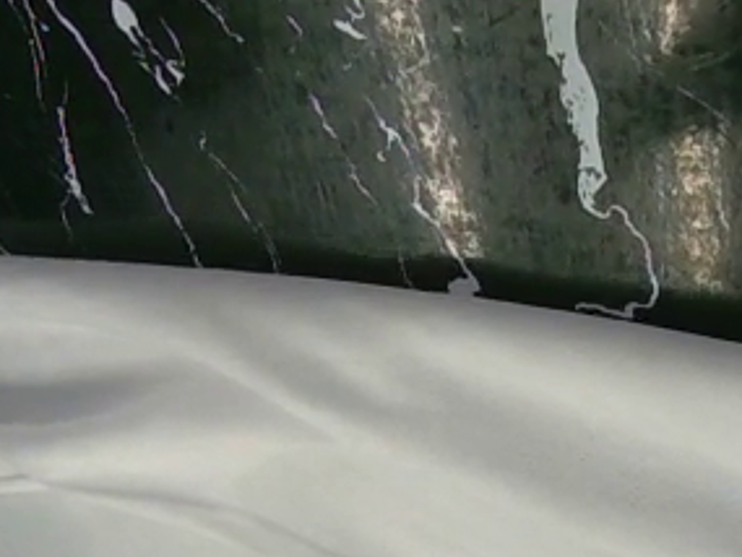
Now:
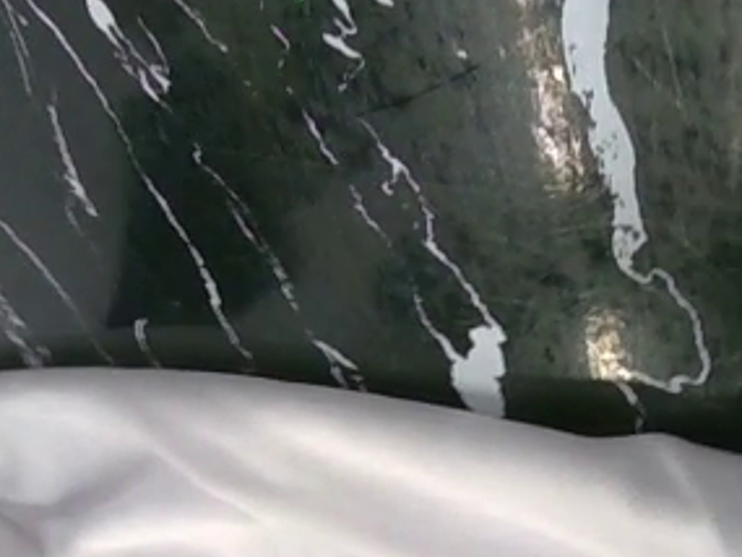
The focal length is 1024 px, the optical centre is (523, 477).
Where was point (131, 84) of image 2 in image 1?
[145, 80]
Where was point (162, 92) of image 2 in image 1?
[175, 85]
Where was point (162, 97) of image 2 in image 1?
[175, 90]
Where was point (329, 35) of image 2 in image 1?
[339, 20]
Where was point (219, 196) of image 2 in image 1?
[220, 179]
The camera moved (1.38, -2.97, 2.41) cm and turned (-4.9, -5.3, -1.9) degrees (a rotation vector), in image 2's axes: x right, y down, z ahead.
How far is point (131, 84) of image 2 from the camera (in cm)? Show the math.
Same point in image 1: (145, 80)
Lens distortion: small
With the camera's turn undone = (145, 80) rotated by (4.9, 5.3, 1.9) degrees = (252, -22)
Shift in x = 252 - 131 = 121 px
Pixels from centre = 252 - 523 = -271 px
Depth = (focal length · move right - pixels from centre · move ahead) / shift = (1024 · 1.38 - (-271) · 2.41) / 121 = (1413.12 - (-653.11)) / 121 = 2066.23 / 121 = 17.1 cm
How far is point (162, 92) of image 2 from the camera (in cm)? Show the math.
Same point in image 1: (175, 85)
Lens distortion: small
With the camera's turn undone = (175, 85) rotated by (4.9, 5.3, 1.9) degrees = (282, -17)
Shift in x = 282 - 162 = 120 px
Pixels from centre = 282 - 523 = -241 px
Depth = (focal length · move right - pixels from centre · move ahead) / shift = (1024 · 1.38 - (-241) · 2.41) / 120 = (1413.12 - (-580.81)) / 120 = 1993.93 / 120 = 16.6 cm
